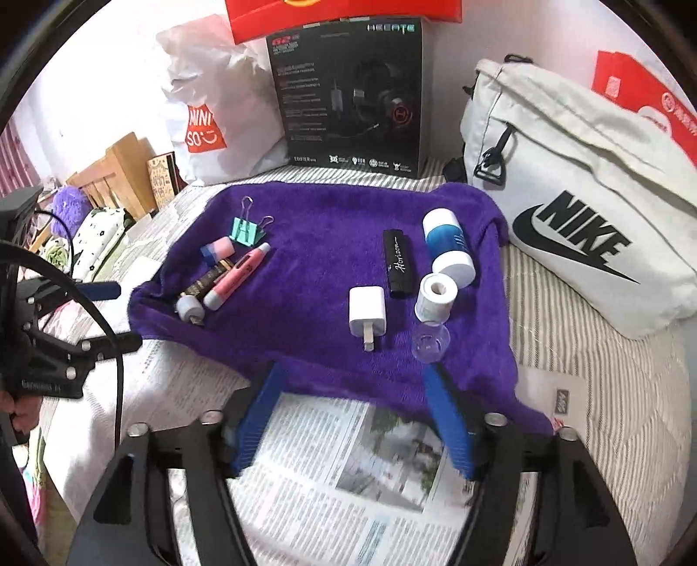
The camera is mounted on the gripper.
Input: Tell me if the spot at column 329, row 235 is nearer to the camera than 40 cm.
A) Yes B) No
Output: A
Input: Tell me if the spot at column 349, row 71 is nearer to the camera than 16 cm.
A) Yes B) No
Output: B
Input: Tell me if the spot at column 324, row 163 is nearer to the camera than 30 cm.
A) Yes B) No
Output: B
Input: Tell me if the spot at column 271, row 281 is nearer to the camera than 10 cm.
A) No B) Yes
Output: A
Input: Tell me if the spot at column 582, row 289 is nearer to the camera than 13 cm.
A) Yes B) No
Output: B
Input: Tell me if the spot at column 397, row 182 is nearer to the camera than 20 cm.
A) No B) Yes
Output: A
